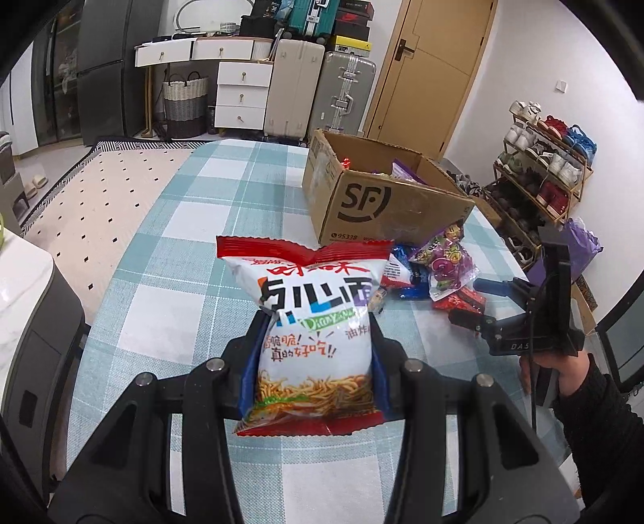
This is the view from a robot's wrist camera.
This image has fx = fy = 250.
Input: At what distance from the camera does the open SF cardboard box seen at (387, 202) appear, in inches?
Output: About 10.7 in
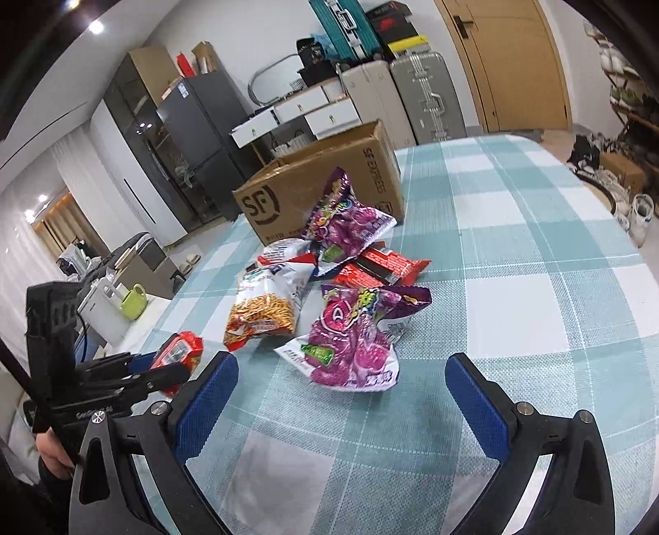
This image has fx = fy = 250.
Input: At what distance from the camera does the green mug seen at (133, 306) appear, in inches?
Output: About 27.7 in
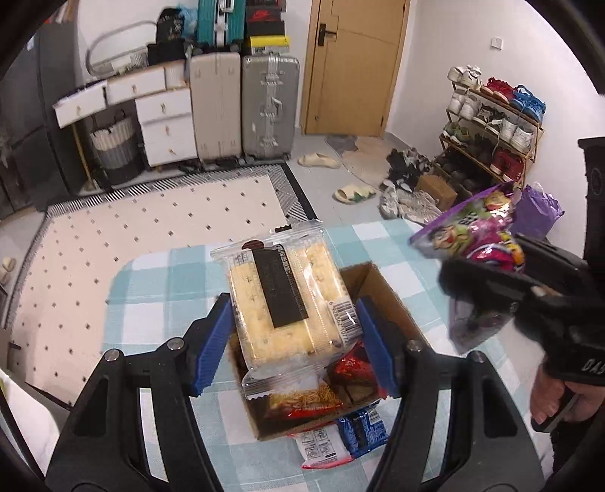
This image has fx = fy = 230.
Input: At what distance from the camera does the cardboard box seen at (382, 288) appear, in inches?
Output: About 10.9 in
